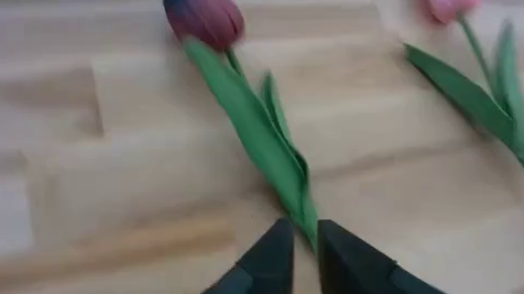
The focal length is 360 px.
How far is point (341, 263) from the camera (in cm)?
7.8
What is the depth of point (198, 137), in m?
0.18
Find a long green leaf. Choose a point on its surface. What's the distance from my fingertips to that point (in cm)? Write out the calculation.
Where the fingertips would meet: at (307, 234), depth ≈ 11.0 cm
Long green leaf: at (272, 152), depth ≈ 16.8 cm
Forward = object depth - fingertip depth = 16.8 - 11.0 = 5.8 cm
Right of the fingertips ≈ -1.1 cm
Down from the fingertips ≈ -2.8 cm
Distance = √(forward² + right² + down²) = √(5.8² + (-1.1)² + (-2.8)²) = 6.5 cm
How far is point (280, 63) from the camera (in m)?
0.20
